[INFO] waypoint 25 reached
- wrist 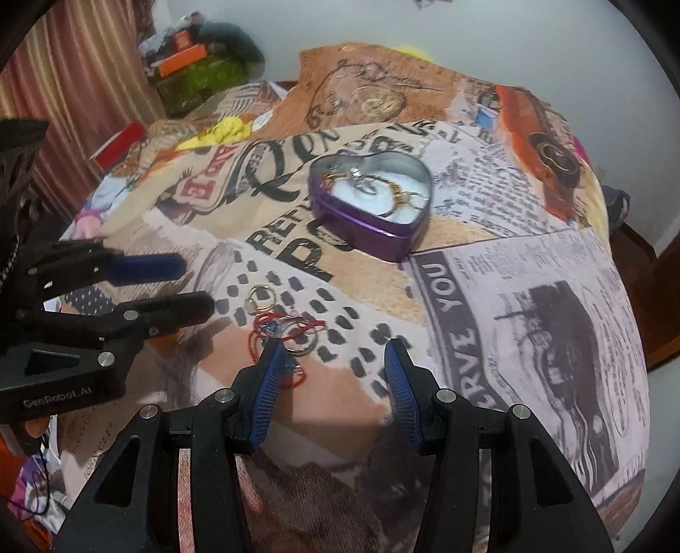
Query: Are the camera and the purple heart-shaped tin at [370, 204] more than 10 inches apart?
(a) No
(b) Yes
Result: (a)
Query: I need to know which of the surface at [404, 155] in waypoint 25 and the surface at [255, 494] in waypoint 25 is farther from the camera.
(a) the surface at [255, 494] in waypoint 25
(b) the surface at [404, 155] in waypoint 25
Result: (b)
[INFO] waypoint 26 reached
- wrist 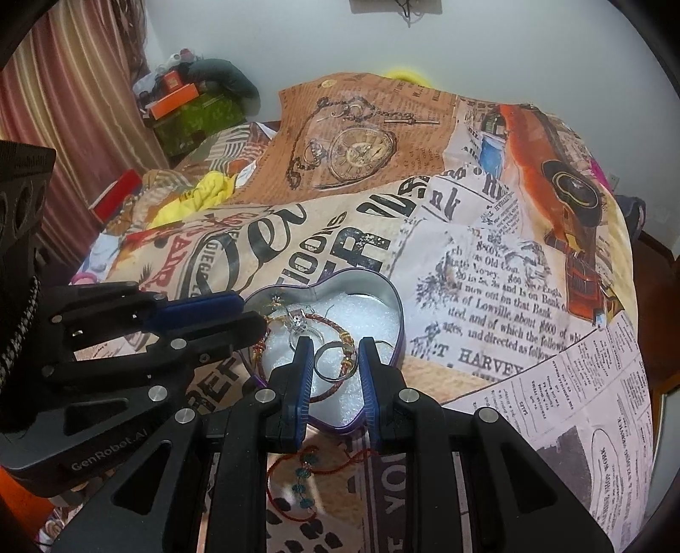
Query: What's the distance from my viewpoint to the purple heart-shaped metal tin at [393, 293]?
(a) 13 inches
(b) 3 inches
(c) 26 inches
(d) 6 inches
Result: (d)
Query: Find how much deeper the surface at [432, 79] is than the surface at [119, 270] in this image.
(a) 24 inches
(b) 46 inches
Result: (a)
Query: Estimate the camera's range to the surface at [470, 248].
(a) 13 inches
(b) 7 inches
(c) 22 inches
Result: (b)
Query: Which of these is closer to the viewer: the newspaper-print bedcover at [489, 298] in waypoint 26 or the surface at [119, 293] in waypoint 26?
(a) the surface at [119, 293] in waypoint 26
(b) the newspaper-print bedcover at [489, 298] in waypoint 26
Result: (a)
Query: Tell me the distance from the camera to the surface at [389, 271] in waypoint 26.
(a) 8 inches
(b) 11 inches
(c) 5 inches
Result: (a)
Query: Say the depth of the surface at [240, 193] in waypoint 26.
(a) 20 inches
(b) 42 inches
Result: (a)
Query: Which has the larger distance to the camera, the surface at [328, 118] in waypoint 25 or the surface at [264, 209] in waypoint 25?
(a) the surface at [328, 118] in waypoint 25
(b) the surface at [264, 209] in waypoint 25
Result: (a)
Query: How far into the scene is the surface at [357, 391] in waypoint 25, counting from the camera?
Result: 5 inches
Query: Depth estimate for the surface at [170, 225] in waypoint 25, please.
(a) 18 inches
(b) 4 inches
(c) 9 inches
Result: (c)
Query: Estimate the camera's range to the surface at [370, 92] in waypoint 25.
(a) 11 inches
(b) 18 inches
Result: (b)
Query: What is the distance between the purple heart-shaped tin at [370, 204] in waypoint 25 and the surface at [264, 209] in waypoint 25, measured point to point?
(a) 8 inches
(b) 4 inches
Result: (b)
